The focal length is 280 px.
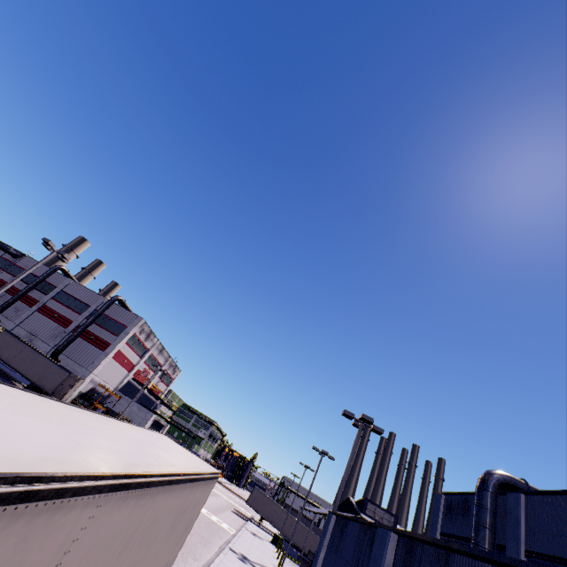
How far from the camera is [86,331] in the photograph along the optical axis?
4406 centimetres

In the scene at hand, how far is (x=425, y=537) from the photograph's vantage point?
17.1 ft

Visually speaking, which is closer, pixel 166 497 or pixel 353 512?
pixel 166 497

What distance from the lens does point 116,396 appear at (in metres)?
44.4

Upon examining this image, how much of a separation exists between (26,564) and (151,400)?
212 ft

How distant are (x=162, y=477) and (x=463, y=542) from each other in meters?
20.6

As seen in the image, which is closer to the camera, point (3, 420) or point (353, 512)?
point (3, 420)

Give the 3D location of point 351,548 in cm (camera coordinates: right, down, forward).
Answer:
(227, 889, 950)

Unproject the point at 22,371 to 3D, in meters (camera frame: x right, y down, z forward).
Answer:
(-29.85, 10.09, 32.44)

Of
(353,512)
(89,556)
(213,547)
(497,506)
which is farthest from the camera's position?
(353,512)

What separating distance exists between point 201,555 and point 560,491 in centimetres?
1915

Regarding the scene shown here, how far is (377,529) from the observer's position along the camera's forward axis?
7.54m

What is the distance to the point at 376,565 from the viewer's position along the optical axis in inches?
266

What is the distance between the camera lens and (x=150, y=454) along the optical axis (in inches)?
237

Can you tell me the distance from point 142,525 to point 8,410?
132 inches

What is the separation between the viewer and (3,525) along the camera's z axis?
2.34 metres

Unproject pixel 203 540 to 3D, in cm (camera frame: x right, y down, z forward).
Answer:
(-576, 1850, 2038)

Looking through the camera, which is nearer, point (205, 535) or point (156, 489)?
point (156, 489)

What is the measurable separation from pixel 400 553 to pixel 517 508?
12.4m

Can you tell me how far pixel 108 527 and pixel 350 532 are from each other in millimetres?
9706

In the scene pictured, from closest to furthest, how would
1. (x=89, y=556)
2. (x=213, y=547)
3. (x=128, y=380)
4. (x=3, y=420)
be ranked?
1. (x=3, y=420)
2. (x=89, y=556)
3. (x=213, y=547)
4. (x=128, y=380)

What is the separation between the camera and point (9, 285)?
1933 cm
